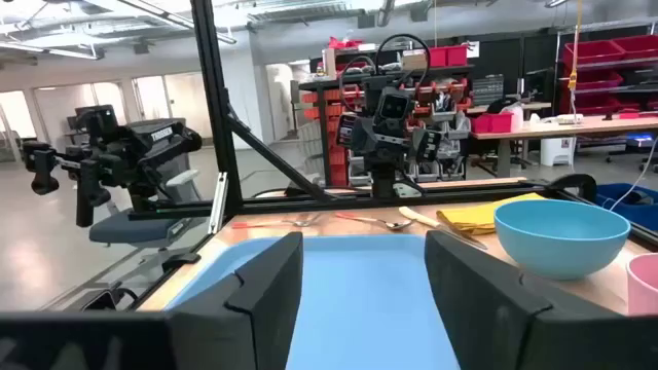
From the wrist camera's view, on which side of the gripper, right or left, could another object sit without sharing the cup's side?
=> left
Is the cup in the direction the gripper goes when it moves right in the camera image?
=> yes
